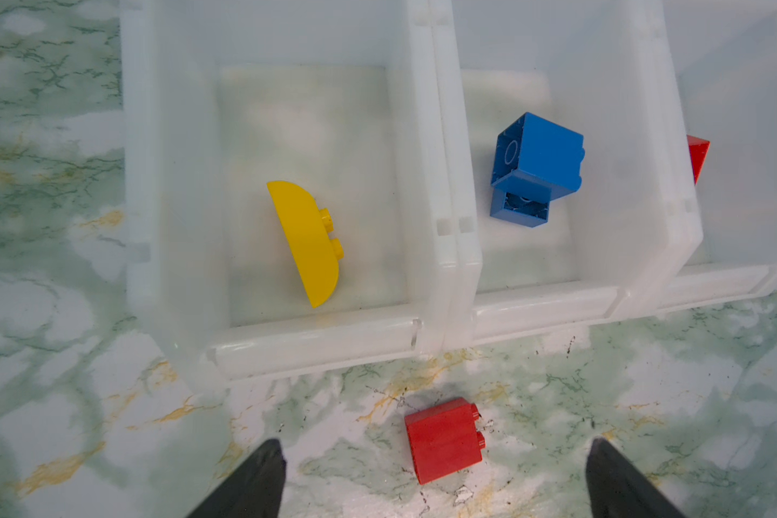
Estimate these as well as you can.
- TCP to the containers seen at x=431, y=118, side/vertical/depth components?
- That's 0.2 cm to the right, 6.5 cm up and 10.6 cm forward.
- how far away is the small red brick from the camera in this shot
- It's roughly 20.8 cm from the lens.
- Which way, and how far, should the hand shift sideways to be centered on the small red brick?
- 0.9 cm to the right or so.
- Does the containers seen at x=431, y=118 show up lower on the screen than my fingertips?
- No.
